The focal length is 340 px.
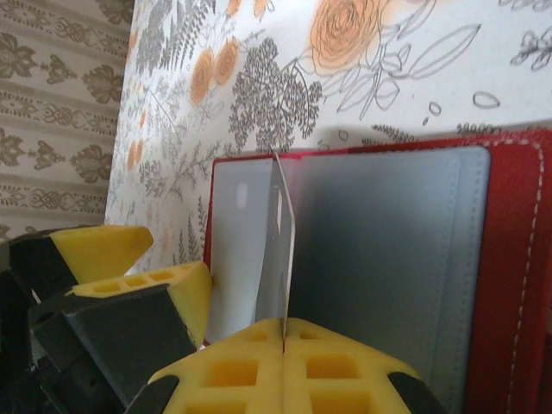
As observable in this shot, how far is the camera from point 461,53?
0.289 feet

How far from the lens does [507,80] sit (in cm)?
7.8

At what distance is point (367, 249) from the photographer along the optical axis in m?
0.10

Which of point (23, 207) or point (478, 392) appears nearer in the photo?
point (478, 392)

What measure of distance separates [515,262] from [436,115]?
4.4cm

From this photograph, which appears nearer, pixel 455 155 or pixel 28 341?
pixel 455 155

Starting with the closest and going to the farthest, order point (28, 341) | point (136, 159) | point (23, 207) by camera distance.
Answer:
point (28, 341) < point (136, 159) < point (23, 207)

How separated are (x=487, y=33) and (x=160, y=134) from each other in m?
0.29

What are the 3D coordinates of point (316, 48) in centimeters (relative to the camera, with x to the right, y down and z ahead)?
(1.6, -6.6, 13.9)

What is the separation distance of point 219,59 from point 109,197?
37.7cm

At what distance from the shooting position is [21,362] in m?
0.14

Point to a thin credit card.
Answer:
(278, 250)

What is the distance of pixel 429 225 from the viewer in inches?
3.26

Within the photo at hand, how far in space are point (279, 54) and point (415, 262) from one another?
12.1 centimetres

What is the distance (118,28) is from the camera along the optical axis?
593 millimetres

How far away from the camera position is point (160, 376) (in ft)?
0.21

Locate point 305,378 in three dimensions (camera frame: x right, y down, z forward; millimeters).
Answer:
(5, 32, 62)

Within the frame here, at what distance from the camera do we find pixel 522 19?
3.05 inches
